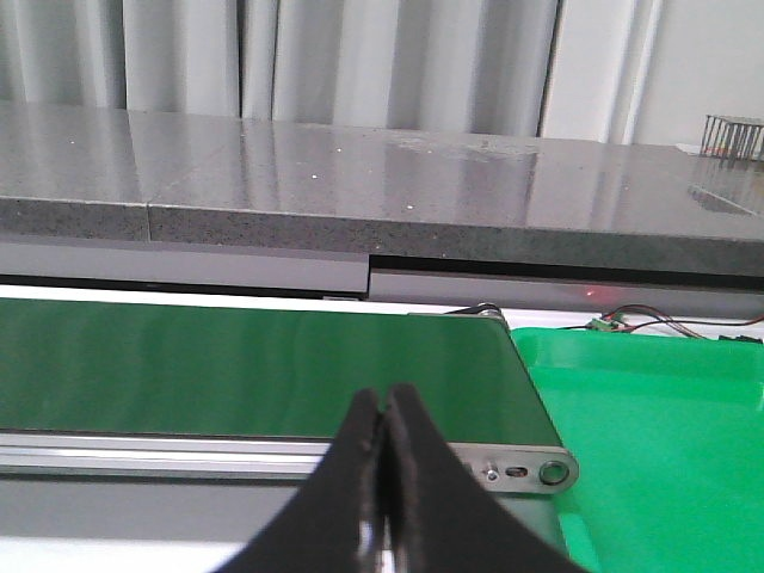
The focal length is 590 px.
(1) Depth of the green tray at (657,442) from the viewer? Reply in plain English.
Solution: Estimated at 0.437 m.
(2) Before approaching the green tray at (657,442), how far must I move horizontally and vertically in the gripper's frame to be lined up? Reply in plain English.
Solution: Move the gripper 0.200 m to the right and 0.200 m down.
